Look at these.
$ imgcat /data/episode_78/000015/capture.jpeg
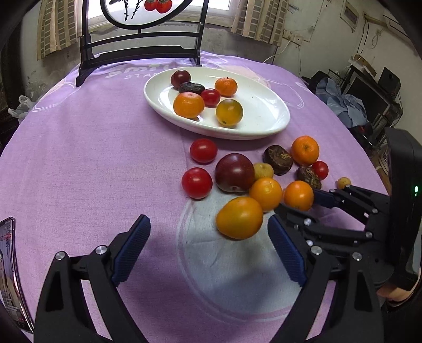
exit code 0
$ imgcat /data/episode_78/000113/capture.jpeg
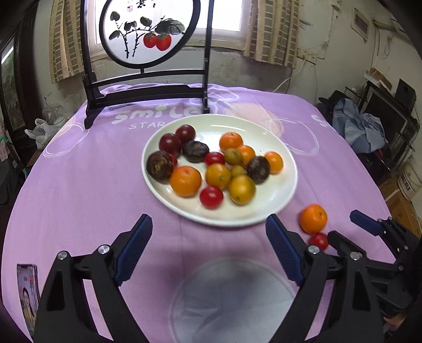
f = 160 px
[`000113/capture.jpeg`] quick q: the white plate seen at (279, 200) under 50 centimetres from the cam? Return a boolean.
true
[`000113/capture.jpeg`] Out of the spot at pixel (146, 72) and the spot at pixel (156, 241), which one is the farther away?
the spot at pixel (146, 72)
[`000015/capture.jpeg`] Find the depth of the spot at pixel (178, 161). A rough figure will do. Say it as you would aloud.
eighteen centimetres
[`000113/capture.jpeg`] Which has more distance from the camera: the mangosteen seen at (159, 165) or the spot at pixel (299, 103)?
the spot at pixel (299, 103)
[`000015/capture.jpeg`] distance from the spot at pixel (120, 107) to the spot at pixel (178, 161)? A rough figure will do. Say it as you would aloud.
sixteen centimetres
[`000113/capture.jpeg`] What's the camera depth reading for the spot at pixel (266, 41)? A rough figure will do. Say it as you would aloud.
fifty-nine centimetres
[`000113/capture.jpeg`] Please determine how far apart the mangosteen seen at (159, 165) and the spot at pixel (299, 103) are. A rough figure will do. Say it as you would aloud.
fifty-six centimetres
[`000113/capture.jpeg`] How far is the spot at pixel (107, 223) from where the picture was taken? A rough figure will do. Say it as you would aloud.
nineteen centimetres
